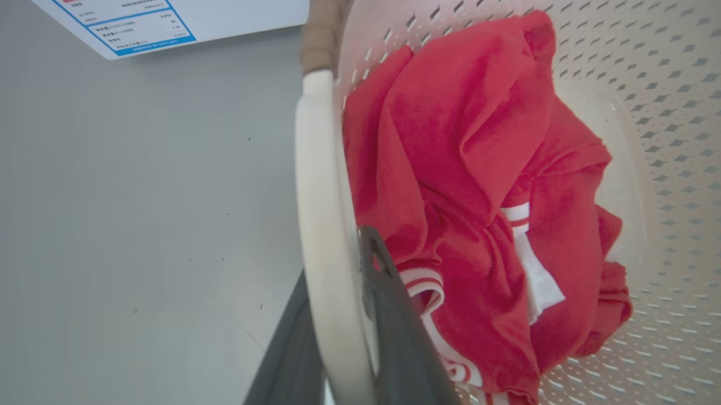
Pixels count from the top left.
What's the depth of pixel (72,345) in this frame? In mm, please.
208 millimetres

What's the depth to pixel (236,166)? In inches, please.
9.1 inches

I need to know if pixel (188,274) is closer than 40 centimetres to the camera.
yes

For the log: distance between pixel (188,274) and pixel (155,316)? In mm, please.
42 millimetres

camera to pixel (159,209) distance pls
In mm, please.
223 millimetres

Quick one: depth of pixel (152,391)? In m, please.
0.211 metres

